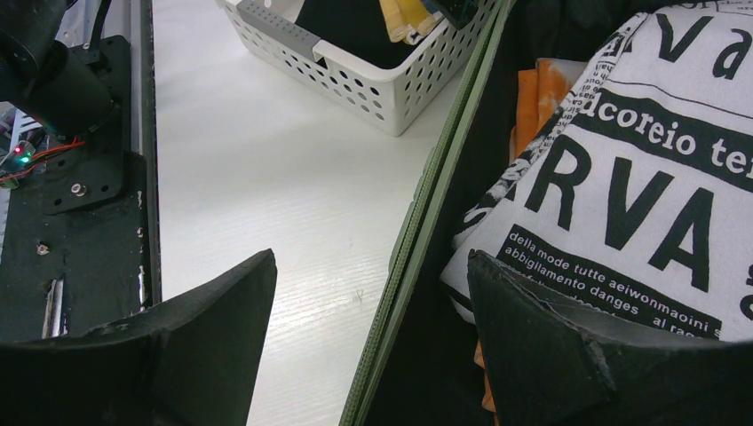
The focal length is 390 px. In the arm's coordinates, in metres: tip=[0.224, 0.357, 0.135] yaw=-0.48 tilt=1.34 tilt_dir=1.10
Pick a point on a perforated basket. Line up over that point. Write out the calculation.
Perforated basket: pixel (355, 75)
Spot straight below the gripper: (385, 318)
Offset right in the image ≈ -0.014 m
Offset up in the image ≈ 0.144 m
Image right, in the arm's axes = (cos(yaw), sin(yaw)) = (cos(-0.48), sin(-0.48)) = (0.887, -0.462)
Image up, in the arm's axes = (-sin(yaw), cos(yaw)) = (0.462, 0.887)
Move = offset right × image right + offset up × image up = -0.014 × (0.887, -0.462) + 0.144 × (0.462, 0.887) = (0.054, 0.134) m
New position = tip + move = (0.224, 0.357) + (0.054, 0.134) = (0.278, 0.491) m
Length of the move = √(0.054² + 0.134²) = 0.144 m
Lined up before moving (within 0.02 m)? 0.144 ≥ 0.02, so no
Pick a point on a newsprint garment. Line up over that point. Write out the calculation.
Newsprint garment: pixel (639, 177)
Spot straight below the gripper: (385, 318)
Offset right in the image ≈ 0.138 m
Offset up in the image ≈ 0.054 m
Image right, in the arm's axes = (cos(yaw), sin(yaw)) = (cos(-0.48), sin(-0.48)) = (0.887, -0.462)
Image up, in the arm's axes = (-sin(yaw), cos(yaw)) = (0.462, 0.887)
Move = offset right × image right + offset up × image up = 0.138 × (0.887, -0.462) + 0.054 × (0.462, 0.887) = (0.147, -0.016) m
New position = tip + move = (0.224, 0.357) + (0.147, -0.016) = (0.371, 0.341) m
Length of the move = √(0.147² + (-0.016)²) = 0.148 m
Lined up before moving (within 0.02 m)? 0.148 ≥ 0.02, so no
